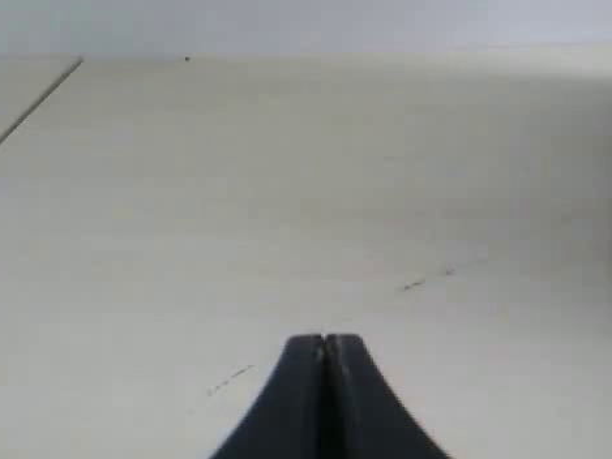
When you look at this photo, can you tell me which of the two, the surface at (463, 402) or the surface at (586, 256), is positioned farther away from the camera that took it? Format: JSON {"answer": "surface at (586, 256)"}
The surface at (168, 252) — depth (mm)? Format: JSON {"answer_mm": 415}
depth of the surface at (527, 335)
In mm, please. Format: JSON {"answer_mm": 335}
